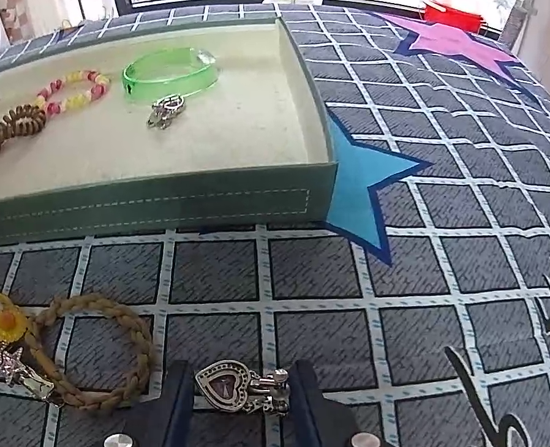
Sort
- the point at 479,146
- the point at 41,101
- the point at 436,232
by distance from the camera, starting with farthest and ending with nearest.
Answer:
1. the point at 41,101
2. the point at 479,146
3. the point at 436,232

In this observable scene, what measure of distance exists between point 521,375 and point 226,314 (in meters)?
0.131

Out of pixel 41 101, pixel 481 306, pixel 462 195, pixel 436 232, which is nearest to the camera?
pixel 481 306

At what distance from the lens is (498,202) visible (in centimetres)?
19.6

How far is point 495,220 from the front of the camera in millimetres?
186

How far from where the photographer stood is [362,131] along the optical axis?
0.234 m

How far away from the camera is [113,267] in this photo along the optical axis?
0.524 ft

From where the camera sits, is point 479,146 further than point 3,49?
No

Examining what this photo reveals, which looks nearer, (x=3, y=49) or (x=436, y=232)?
(x=436, y=232)

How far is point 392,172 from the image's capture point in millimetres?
208

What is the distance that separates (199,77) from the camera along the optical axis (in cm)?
25.3

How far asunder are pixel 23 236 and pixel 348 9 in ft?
1.445

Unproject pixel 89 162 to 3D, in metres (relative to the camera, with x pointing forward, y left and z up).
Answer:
(0.207, 0.111, 0.040)

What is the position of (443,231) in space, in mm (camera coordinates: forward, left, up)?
(179, -86, -2)

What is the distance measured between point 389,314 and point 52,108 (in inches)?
10.68

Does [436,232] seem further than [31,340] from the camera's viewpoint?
Yes

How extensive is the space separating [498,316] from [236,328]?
11.9 cm

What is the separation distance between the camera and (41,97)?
260 mm

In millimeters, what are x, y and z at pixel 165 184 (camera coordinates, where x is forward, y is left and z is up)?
(152, 45, 17)

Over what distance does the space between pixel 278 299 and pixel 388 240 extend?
6.2 cm

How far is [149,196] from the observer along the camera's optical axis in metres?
0.156

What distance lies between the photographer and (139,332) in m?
0.136
